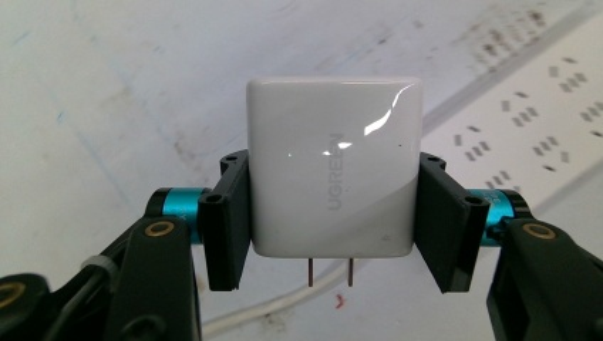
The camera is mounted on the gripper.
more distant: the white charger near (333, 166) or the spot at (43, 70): spot at (43, 70)
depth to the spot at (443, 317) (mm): 241
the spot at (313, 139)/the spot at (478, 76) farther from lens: spot at (478, 76)
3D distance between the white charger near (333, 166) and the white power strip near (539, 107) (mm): 207
